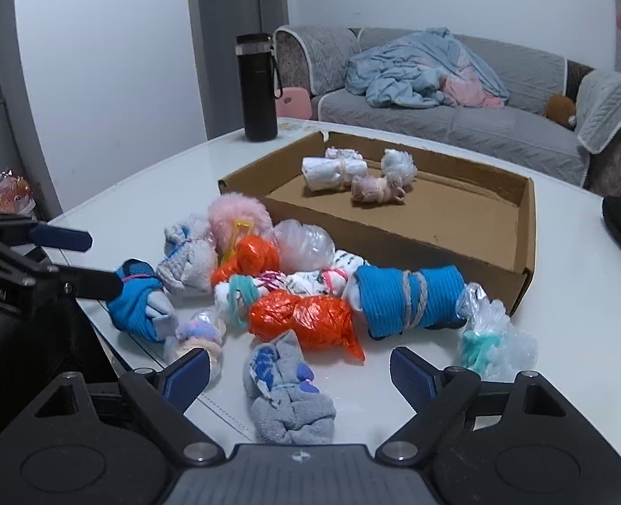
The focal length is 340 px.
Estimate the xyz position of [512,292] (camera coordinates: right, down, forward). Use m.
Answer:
(0.159, 0.029, 0.229)

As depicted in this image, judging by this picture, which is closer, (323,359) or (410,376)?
(410,376)

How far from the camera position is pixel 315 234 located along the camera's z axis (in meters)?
0.272

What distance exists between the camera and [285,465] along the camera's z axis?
51mm

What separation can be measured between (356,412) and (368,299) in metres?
0.074

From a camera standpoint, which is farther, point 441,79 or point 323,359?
point 441,79

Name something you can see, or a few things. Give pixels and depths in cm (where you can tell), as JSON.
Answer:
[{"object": "blue roll", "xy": [407, 304], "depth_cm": 21.9}, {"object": "shallow cardboard box", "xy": [525, 220]}, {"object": "black flask", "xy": [259, 87], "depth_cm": 58.4}]

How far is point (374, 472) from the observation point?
0.049 m

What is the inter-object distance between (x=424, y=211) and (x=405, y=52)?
1410 millimetres

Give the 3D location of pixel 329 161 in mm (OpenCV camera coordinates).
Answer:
(24, -114, 414)

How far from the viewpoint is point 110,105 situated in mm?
1147

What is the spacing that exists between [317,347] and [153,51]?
1.578 m

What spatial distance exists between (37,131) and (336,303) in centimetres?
134.3

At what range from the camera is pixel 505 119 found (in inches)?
45.71

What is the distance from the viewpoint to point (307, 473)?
0.049m

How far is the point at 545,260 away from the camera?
0.306 meters

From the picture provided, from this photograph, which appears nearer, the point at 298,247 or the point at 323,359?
the point at 323,359

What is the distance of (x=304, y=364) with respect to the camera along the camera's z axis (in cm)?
18.5
